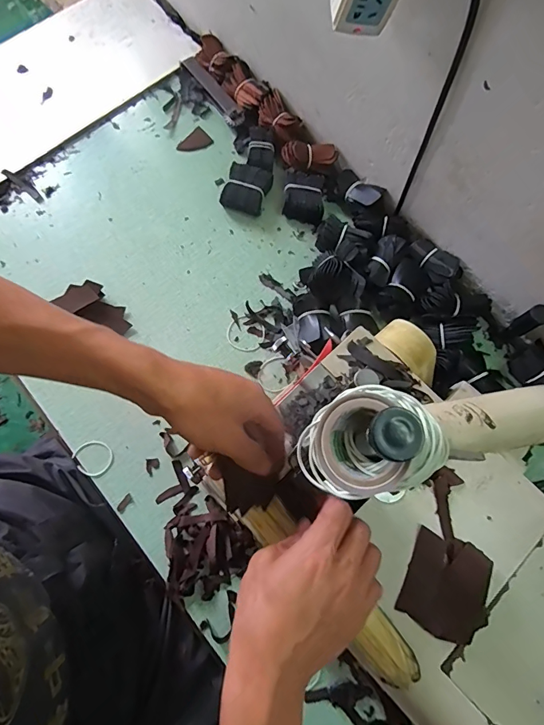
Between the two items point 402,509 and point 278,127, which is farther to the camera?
point 278,127

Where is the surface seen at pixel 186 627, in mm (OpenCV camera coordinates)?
(-104, 323, 500)

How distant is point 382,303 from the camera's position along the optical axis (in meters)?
0.549

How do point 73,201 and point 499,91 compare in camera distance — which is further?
point 73,201

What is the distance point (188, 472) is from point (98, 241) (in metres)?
0.359

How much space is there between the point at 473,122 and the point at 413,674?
1.669 ft

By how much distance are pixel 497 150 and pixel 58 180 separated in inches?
23.13

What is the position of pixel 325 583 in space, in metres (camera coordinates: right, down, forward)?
(0.036, 0.147, 0.274)

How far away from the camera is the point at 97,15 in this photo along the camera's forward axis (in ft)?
2.269

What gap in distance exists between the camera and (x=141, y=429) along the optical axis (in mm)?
528

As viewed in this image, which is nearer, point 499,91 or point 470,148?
point 499,91

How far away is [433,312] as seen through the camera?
0.532 m

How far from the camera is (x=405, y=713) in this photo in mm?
448

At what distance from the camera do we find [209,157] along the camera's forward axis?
639 millimetres

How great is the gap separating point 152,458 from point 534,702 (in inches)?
17.16

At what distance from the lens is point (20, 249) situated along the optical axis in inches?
23.08

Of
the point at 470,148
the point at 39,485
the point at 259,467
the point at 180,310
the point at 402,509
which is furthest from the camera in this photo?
the point at 180,310

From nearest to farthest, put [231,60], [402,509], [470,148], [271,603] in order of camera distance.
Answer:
[271,603] → [402,509] → [470,148] → [231,60]

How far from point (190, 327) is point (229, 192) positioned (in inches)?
8.22

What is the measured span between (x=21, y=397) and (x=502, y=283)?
1357 millimetres

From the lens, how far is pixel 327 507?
31.9 centimetres

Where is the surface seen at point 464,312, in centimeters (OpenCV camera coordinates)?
(24.7, -6.3, 52.7)

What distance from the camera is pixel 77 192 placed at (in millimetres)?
611
